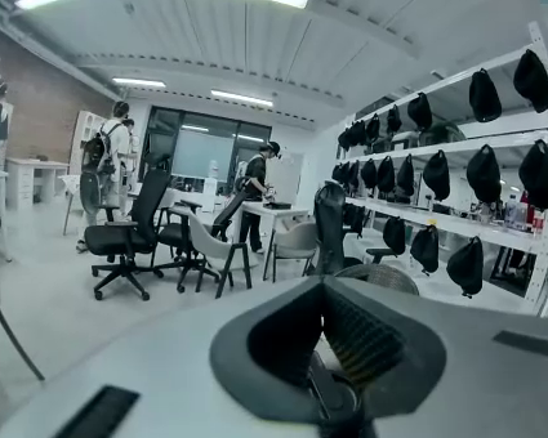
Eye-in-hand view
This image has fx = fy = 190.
- Would you say the spot at pixel 164,36 or the spot at pixel 298,95 is farther from the camera?
- The spot at pixel 298,95.
- Distance of the spot at pixel 289,83 from the lens?
- 3.05 m.
- Is the camera more than 3 m away from the spot at pixel 241,196? (Y/N)
- N.
- How far off is the spot at pixel 156,249 from whoever took this picture?
- 2.43 m.
- Measure how far the spot at pixel 289,83 and the spot at pixel 164,36 are from each other.
- 2.25 m.
- How far apart, point to point, are the spot at pixel 156,249 and the spot at pixel 293,155?
- 3.73 m.
